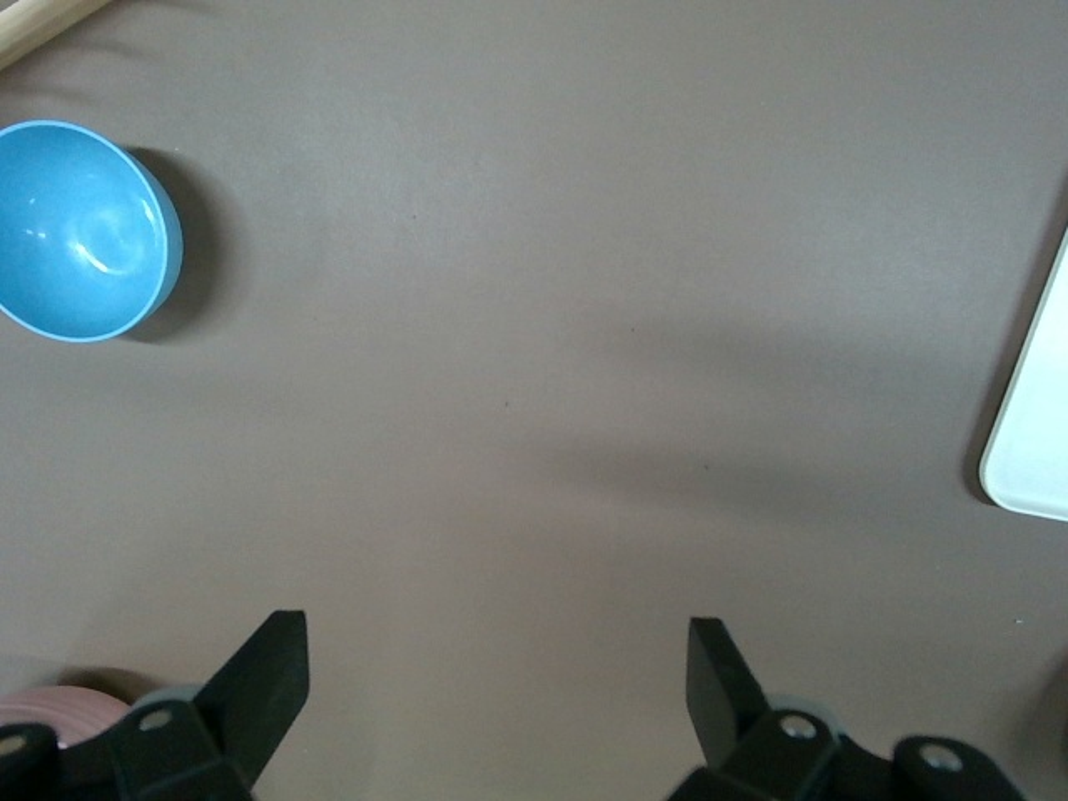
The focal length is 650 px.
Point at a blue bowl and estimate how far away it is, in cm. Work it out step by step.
Pixel: (75, 229)
Endpoints: (91, 132), (91, 341)
Apparent size = 341 - 132 = 209 px
True size ~ 13.1 cm
Distance = focal length * true size / apparent size = 650 * 13.1 / 209 = 40.7 cm
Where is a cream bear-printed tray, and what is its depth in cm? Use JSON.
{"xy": [1033, 436], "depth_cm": 47.0}
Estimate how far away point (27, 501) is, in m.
0.50
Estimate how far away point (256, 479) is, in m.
0.49
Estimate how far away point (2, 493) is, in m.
0.50
